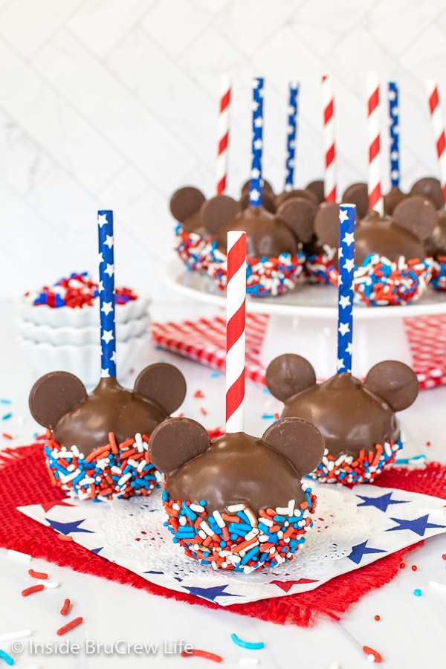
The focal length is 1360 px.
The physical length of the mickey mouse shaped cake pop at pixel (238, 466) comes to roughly 11cm.
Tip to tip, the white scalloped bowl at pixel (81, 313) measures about 6cm.
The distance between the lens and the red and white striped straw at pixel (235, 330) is 44cm.
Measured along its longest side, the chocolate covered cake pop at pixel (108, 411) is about 10cm.
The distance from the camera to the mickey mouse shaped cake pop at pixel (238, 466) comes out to 44cm.
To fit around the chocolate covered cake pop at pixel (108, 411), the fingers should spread 5cm.
